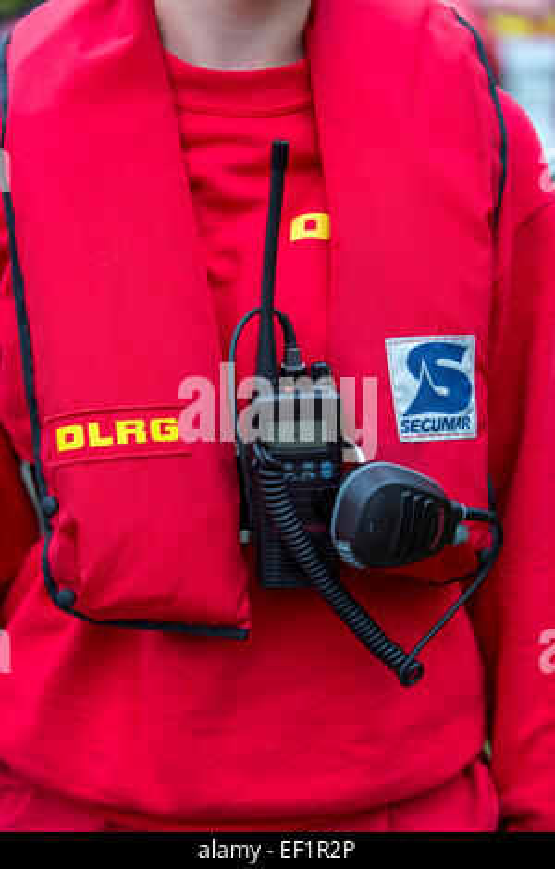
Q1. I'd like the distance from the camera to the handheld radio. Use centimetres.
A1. 103.1 cm

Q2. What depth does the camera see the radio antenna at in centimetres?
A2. 102.1 cm

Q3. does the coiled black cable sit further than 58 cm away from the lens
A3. yes

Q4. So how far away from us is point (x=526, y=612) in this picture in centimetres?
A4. 117.5 cm

